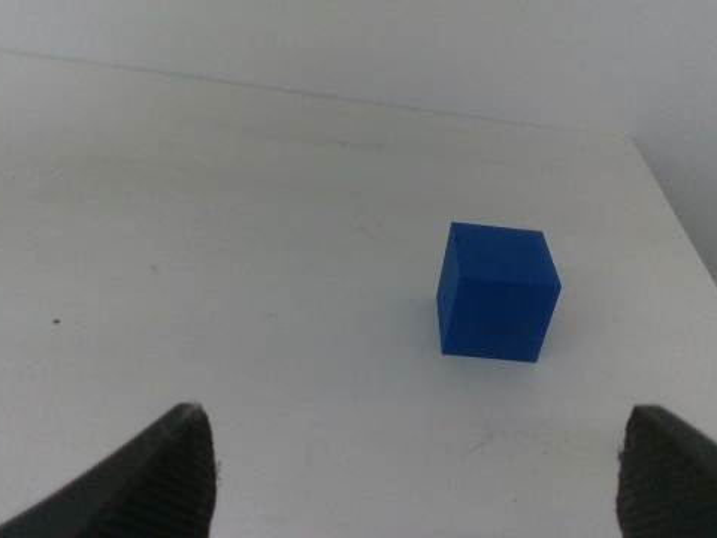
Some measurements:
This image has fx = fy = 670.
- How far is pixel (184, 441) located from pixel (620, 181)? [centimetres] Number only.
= 52.6
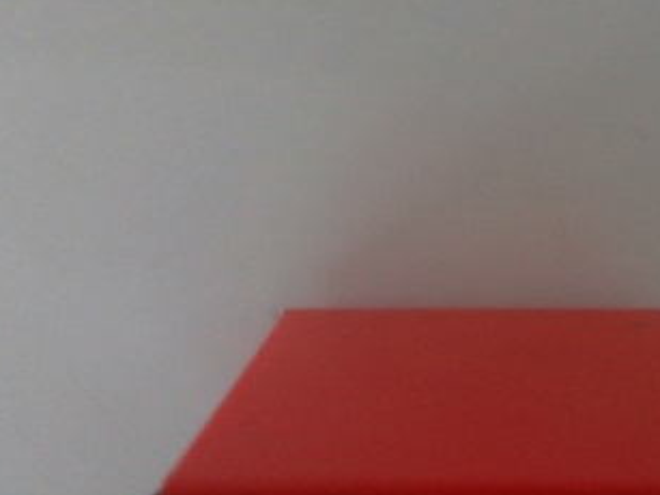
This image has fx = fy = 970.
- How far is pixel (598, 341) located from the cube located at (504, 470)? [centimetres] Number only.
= 4.6
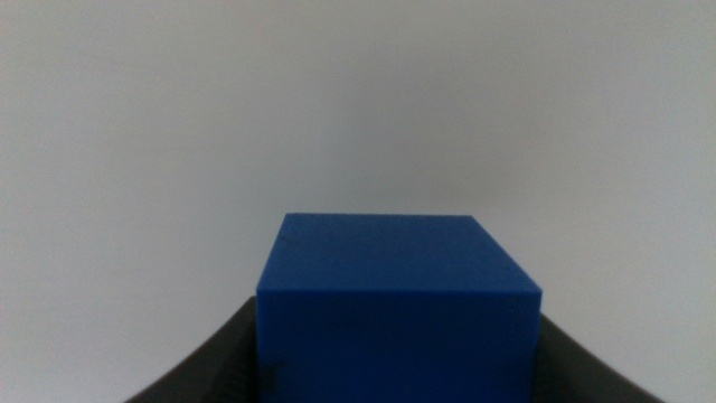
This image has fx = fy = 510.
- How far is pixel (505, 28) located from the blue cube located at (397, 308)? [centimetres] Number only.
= 13.4
